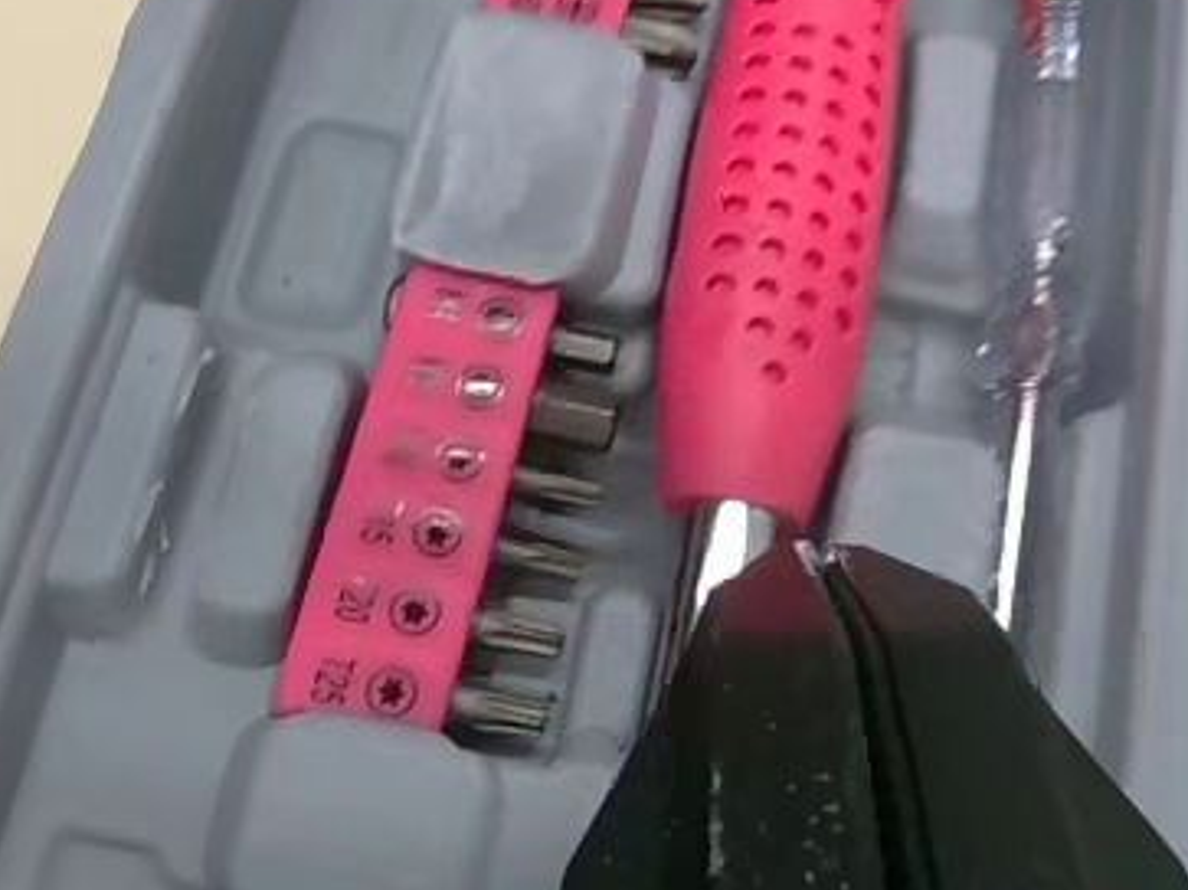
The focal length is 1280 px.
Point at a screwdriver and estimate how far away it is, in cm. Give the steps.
Pixel: (1055, 269)
Opposite edges: (988, 246), (1099, 252)
Size in pixels = sqrt((1099 - 988)**2 + (252 - 246)**2) = 111 px
Real size ~ 1.2 cm
Depth = focal length * real size / size in pixels = 1280 * 1.2 / 111 = 13.8 cm
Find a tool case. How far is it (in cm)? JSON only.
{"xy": [80, 865], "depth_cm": 11.7}
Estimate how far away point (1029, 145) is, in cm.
14.7
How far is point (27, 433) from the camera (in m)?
0.118
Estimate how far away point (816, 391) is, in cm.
12.9
